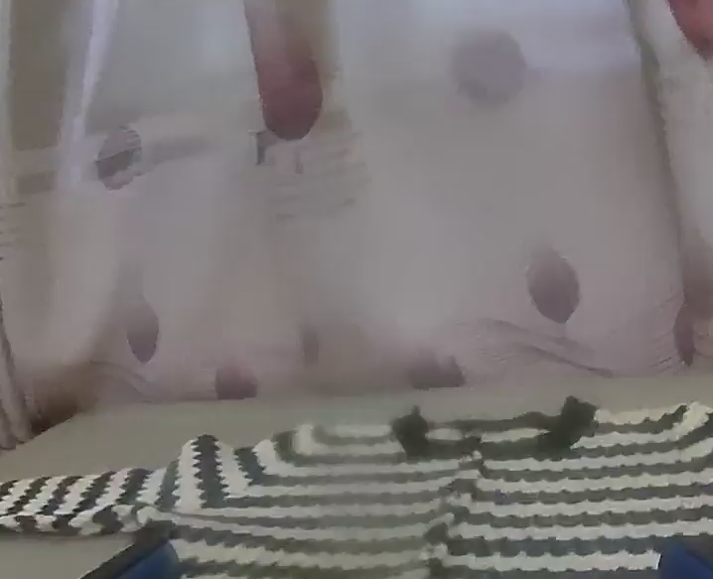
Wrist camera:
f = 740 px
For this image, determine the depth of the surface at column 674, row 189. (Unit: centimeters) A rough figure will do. 63 centimeters.
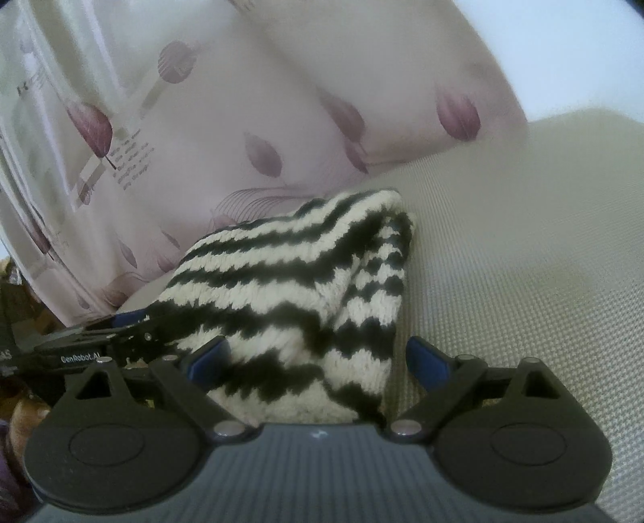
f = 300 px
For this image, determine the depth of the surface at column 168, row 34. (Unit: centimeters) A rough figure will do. 32 centimeters.
